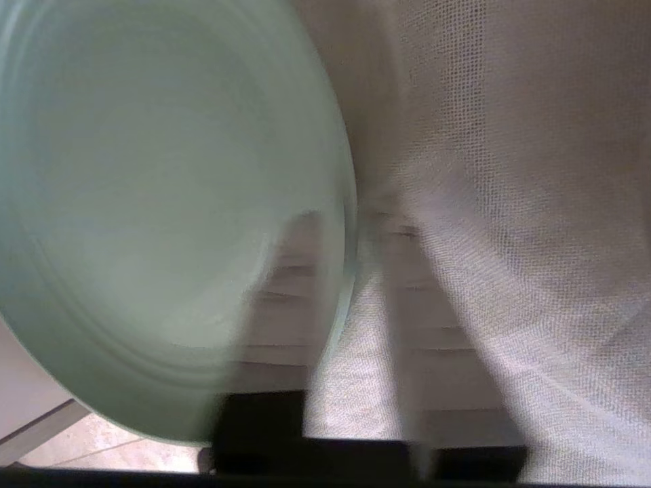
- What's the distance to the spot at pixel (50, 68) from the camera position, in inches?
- It's about 6.5 inches away.
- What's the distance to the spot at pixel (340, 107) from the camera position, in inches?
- It's about 4.4 inches away.
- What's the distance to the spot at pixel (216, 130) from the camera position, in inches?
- It's about 5.6 inches away.
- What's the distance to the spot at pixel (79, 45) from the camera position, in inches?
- It's about 6.1 inches away.
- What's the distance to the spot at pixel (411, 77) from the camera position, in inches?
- It's about 3.9 inches away.
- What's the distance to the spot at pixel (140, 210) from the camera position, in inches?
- It's about 6.9 inches away.
